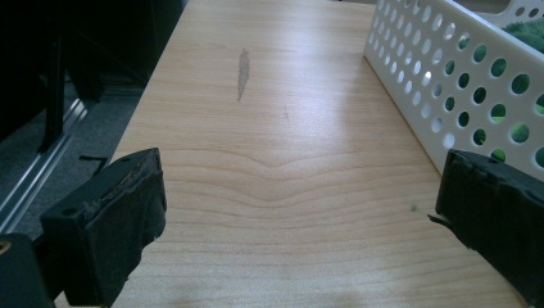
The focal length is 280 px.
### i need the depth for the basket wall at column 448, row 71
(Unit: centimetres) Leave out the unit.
17.7

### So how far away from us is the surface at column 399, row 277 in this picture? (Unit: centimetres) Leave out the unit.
12.8

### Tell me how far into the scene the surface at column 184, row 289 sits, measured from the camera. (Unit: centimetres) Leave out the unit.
11.4

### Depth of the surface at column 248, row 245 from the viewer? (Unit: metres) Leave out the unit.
0.131

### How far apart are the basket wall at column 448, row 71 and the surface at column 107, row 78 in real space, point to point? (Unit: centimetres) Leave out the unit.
154.8

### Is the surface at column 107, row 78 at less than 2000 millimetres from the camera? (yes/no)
yes

